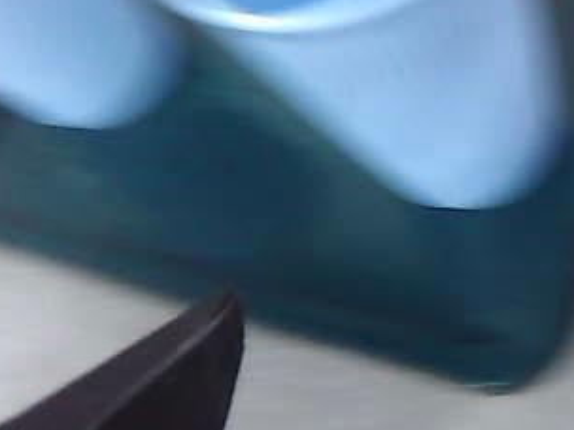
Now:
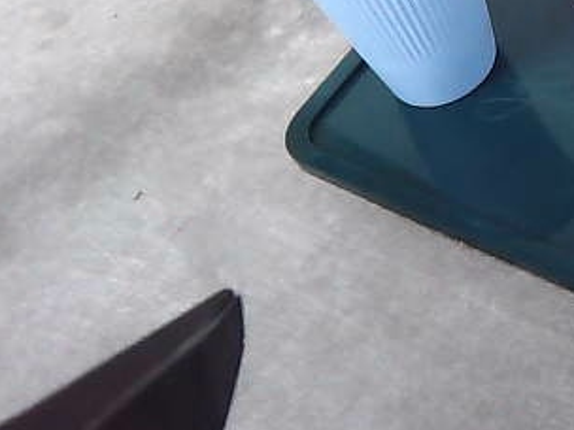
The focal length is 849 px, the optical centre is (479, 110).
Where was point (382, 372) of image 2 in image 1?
out of view
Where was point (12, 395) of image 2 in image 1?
out of view
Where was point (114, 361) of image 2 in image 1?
on the gripper
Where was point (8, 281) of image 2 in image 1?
out of view
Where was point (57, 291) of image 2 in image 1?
out of view
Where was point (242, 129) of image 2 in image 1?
out of view
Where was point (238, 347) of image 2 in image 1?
on the gripper
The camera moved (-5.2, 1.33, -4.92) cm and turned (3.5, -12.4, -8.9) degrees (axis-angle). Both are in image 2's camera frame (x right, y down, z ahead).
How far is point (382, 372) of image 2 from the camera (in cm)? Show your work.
In image 1: out of view, so can't triangulate
Estimated depth ≈ 32.2 cm
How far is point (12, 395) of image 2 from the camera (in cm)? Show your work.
In image 1: out of view, so can't triangulate
Estimated depth ≈ 38.0 cm
